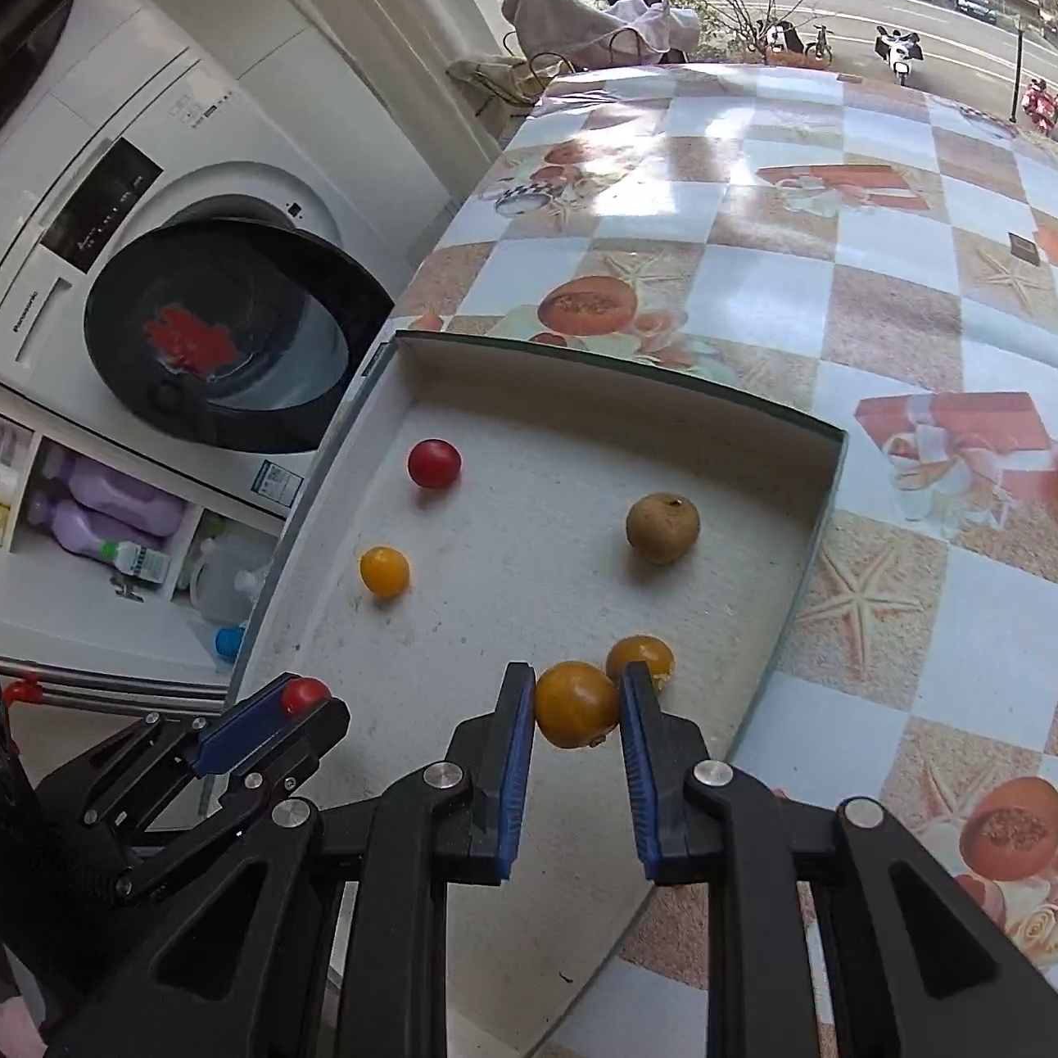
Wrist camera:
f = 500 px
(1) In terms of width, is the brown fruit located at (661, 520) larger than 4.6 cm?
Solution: nope
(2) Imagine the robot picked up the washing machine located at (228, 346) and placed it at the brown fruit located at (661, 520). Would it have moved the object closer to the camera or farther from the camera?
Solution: closer
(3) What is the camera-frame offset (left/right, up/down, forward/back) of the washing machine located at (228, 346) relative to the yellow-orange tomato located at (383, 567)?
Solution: left 34.2 cm; up 26.0 cm; forward 26.9 cm
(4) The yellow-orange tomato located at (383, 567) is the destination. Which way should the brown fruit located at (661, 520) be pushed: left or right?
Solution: left
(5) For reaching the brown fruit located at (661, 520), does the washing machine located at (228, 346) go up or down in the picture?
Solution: down
